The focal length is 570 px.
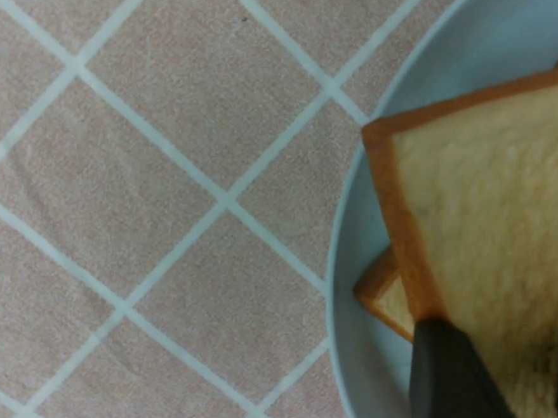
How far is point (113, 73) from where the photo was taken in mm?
142

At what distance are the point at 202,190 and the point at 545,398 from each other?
91 millimetres

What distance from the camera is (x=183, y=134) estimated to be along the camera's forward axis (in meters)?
0.147

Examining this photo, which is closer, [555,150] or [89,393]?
[555,150]

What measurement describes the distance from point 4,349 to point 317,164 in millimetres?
95

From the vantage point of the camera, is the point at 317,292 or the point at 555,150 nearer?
the point at 555,150

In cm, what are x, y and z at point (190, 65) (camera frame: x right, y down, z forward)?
(-2.2, -3.5, 14.4)

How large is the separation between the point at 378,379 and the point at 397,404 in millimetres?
11

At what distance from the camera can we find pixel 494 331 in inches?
4.17

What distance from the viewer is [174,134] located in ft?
0.480

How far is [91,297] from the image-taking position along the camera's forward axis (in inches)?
5.96

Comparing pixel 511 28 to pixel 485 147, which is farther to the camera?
pixel 511 28

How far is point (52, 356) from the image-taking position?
15.3cm

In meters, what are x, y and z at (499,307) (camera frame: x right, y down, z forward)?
(0.040, 0.018, 0.105)

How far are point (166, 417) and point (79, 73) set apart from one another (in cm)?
9.5

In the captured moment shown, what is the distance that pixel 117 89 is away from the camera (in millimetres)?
143

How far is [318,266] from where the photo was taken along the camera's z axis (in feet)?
0.516

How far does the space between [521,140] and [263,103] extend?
6.8cm

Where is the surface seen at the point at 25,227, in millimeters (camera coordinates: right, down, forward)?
(-64, 5, 146)

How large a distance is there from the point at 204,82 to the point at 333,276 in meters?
0.058

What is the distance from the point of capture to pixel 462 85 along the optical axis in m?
0.148
